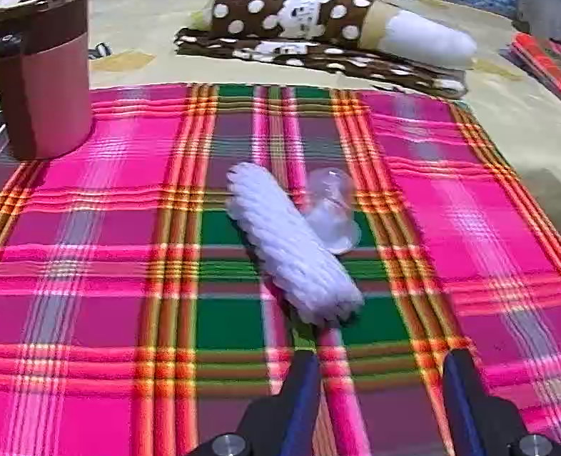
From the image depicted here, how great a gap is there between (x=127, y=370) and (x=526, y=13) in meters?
1.501

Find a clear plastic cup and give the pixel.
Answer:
(331, 206)

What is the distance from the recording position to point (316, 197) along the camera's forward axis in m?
0.263

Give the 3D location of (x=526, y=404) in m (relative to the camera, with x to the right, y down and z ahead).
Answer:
(0.122, 0.091, 0.186)

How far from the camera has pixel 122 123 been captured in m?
0.377

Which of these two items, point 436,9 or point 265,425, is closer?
point 265,425

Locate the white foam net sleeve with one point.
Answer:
(292, 249)

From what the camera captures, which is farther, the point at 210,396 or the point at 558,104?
the point at 558,104

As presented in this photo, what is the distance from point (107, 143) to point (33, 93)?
8.6 cm

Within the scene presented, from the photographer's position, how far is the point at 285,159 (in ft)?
1.131

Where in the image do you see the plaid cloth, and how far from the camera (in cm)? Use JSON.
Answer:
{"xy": [64, 328], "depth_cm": 21.4}

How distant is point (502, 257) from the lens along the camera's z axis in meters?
0.270

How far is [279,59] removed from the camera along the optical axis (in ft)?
2.298

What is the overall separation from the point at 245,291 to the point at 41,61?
0.735ft

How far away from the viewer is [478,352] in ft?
0.693

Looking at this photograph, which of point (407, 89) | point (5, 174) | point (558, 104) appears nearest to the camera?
point (5, 174)

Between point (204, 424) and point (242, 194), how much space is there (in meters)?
0.129

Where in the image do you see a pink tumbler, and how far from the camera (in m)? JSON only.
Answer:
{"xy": [43, 71], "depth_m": 0.276}

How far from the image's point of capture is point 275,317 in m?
0.229

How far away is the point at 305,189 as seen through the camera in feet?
1.033

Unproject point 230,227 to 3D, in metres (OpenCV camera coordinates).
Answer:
(-0.032, 0.000, 0.281)
